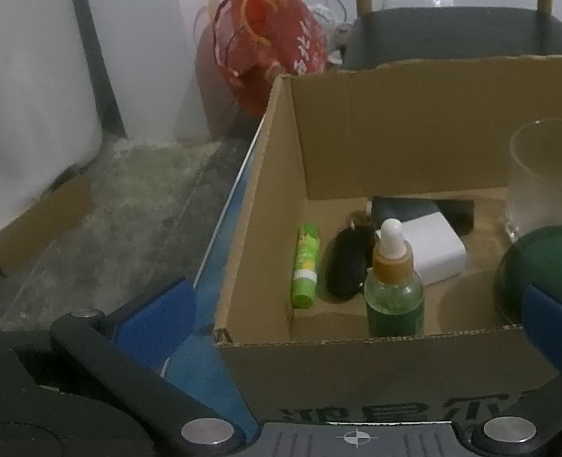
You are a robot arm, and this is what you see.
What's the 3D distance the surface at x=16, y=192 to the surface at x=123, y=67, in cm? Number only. 43.6
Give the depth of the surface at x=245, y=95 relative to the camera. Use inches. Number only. 46.1
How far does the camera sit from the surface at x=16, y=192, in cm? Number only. 112.9
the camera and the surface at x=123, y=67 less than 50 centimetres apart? No
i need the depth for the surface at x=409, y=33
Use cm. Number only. 76.5
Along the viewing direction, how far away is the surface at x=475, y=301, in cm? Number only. 29.6
